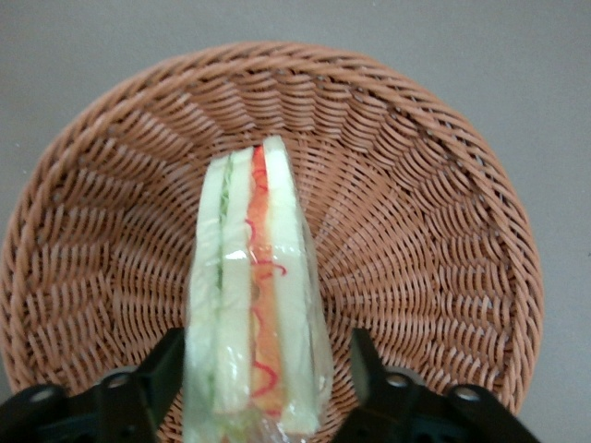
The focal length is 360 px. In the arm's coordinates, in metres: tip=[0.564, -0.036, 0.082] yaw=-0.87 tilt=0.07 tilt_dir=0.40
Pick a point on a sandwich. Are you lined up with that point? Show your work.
Sandwich: at (254, 278)
Going straight down, the gripper lands at: (271, 340)
Offset right in the image ≈ -0.006 m
Offset up in the image ≈ 0.033 m
Image right, in the arm's axes = (cos(yaw), sin(yaw)) = (cos(-0.87), sin(-0.87)) = (0.645, -0.764)
Image up, in the arm's axes = (-sin(yaw), cos(yaw)) = (0.764, 0.645)
Move = offset right * image right + offset up * image up = -0.006 * (0.645, -0.764) + 0.033 * (0.764, 0.645) = (0.021, 0.026) m
Target = tip + move = (0.564, -0.036) + (0.021, 0.026) = (0.585, -0.010) m
Length of the move = sqrt(0.021^2 + 0.026^2) = 0.033 m
Lined up (within 0.02 m)? 0.033 >= 0.02, so no
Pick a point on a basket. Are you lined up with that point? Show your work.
Basket: at (416, 230)
Going straight down, the gripper lands at: (271, 340)
Offset right in the image ≈ 0.090 m
Offset up in the image ≈ 0.042 m
Image right, in the arm's axes = (cos(yaw), sin(yaw)) = (cos(-0.87), sin(-0.87)) = (0.645, -0.764)
Image up, in the arm's axes = (-sin(yaw), cos(yaw)) = (0.764, 0.645)
Move = offset right * image right + offset up * image up = 0.090 * (0.645, -0.764) + 0.042 * (0.764, 0.645) = (0.090, -0.042) m
Target = tip + move = (0.564, -0.036) + (0.090, -0.042) = (0.654, -0.078) m
Length of the move = sqrt(0.090^2 + (-0.042)^2) = 0.099 m
Lined up (within 0.02 m)? 0.099 >= 0.02, so no
